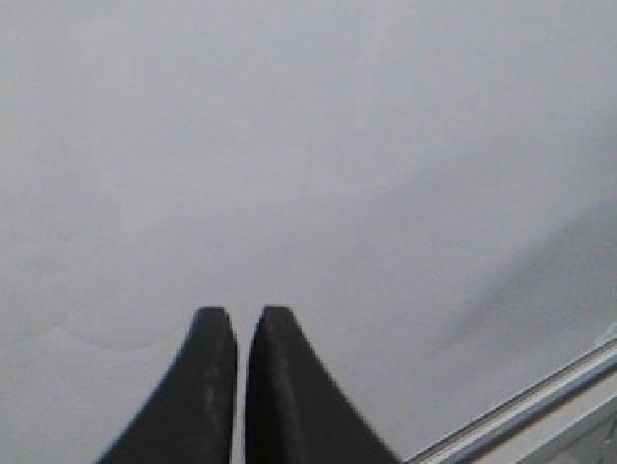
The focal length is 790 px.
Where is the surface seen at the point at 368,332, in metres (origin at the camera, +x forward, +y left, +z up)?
(0.321, -0.023, -0.039)

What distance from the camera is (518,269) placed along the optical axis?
0.376 m

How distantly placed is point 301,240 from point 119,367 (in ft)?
0.231

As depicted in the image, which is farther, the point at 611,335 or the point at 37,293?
the point at 611,335

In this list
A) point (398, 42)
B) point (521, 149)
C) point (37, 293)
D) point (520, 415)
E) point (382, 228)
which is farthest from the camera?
point (520, 415)

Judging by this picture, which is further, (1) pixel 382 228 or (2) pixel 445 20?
(1) pixel 382 228

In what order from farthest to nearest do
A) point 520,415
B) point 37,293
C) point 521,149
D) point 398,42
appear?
point 520,415 → point 521,149 → point 398,42 → point 37,293

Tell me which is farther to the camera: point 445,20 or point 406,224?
point 406,224

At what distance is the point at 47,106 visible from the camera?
0.182 metres

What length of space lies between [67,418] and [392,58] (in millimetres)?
148

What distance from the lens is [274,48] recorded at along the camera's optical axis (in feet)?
0.710

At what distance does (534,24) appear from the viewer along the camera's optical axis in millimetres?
289

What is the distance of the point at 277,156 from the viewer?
0.780 ft

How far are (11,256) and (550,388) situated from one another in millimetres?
346

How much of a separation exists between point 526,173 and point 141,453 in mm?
284

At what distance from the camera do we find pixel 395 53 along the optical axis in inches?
9.81

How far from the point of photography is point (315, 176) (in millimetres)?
253

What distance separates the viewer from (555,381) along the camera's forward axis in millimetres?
466

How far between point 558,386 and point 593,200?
0.125 m

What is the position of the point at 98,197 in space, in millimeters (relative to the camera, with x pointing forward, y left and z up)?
(204, 55, 9)

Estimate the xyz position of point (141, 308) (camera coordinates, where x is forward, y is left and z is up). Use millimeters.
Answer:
(233, 49, -22)

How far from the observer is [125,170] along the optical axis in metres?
0.205

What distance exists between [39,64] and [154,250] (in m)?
0.069
